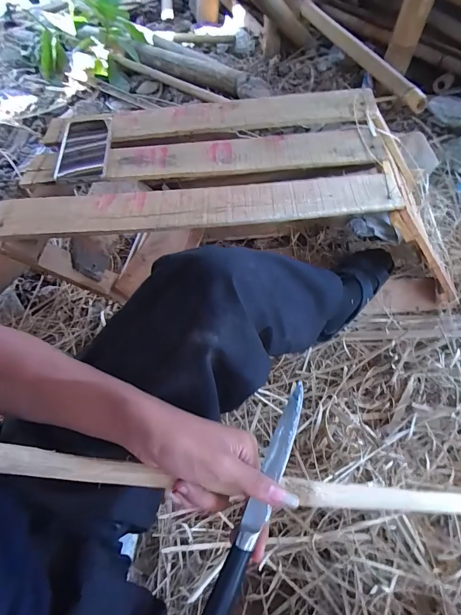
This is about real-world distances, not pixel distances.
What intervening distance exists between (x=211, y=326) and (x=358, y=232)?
0.626 metres

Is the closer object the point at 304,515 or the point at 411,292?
the point at 304,515

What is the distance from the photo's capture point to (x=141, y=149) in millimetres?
610

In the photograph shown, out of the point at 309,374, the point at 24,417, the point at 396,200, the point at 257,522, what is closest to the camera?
the point at 257,522

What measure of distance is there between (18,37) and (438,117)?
58.78 inches

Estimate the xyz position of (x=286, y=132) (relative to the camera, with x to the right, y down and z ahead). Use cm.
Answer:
(10.2, -30.5, 59.3)

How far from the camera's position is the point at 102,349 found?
0.350m

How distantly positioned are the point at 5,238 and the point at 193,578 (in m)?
0.575

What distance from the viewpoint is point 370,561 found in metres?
0.492

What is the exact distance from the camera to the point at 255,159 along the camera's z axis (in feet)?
1.856

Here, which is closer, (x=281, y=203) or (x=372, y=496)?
(x=372, y=496)

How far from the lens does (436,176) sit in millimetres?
968

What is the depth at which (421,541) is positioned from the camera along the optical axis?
49.5cm

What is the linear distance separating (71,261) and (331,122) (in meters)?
0.502

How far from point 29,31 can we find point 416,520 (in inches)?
72.23

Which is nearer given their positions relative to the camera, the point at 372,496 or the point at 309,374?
the point at 372,496

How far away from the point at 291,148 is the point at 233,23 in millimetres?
1307

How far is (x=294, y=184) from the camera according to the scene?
521mm

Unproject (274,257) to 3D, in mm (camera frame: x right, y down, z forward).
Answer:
(55, -59, 403)

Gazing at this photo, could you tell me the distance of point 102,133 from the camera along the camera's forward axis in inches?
24.64

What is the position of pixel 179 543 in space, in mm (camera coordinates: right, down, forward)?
(-73, 366, 553)

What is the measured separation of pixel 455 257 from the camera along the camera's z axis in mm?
758

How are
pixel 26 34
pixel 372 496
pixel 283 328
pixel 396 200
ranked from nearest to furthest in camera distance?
pixel 372 496 < pixel 283 328 < pixel 396 200 < pixel 26 34
